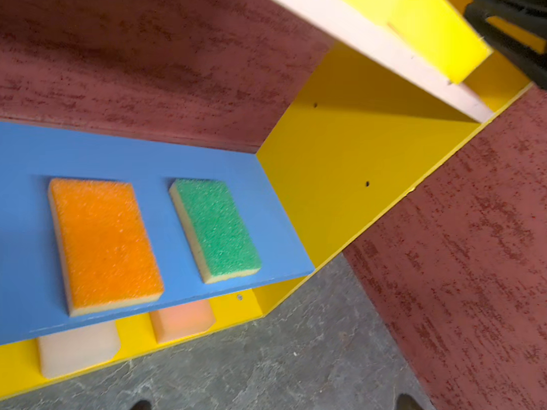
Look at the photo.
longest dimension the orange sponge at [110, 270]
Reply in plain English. It comes to about 11.7 centimeters.
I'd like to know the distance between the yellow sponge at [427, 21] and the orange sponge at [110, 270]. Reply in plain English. 27.6 centimeters or so.
